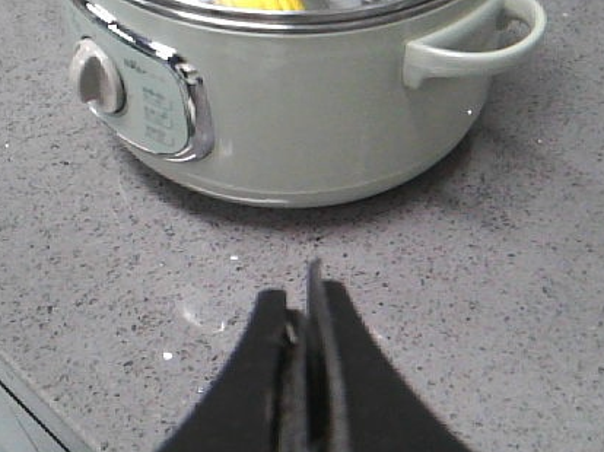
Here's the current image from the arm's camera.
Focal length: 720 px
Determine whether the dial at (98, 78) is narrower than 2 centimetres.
No
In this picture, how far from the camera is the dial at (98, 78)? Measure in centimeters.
I'd say 35.2 centimetres.
